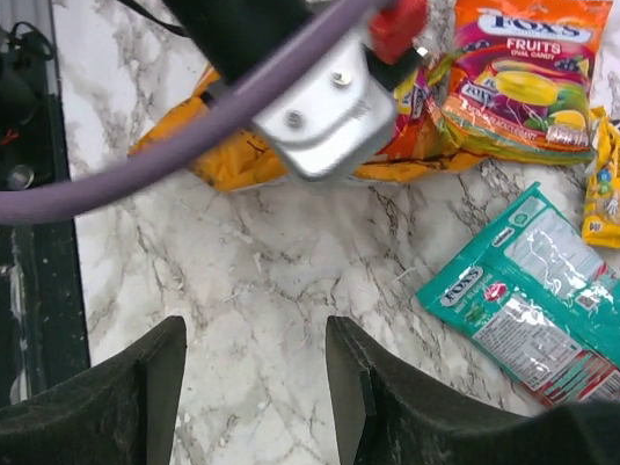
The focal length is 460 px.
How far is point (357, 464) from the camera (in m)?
0.099
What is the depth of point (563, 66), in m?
0.391
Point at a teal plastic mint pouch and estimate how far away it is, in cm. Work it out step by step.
Position in the image: (527, 291)
Opposite edges: (502, 367), (606, 266)
Size in pixels = √((606 - 502)² + (367 - 266)²) = 145 px
Actual size ≈ 10.8 cm
Depth = focal length × actual size / size in pixels = 460 × 10.8 / 145 = 34.3 cm
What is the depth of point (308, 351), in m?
0.399
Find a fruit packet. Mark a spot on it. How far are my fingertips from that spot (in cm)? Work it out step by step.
Where the fingertips would meet: pixel (255, 323), depth ≈ 14.9 cm
Fruit packet: pixel (523, 67), depth ≈ 39.4 cm
Ahead = object depth - fingertip depth = 39.4 - 14.9 = 24.5 cm
Right of the fingertips ≈ 22.2 cm
Down from the fingertips ≈ -19.3 cm
Distance = √(ahead² + right² + down²) = √(24.5² + 22.2² + (-19.3)²) = 38.3 cm
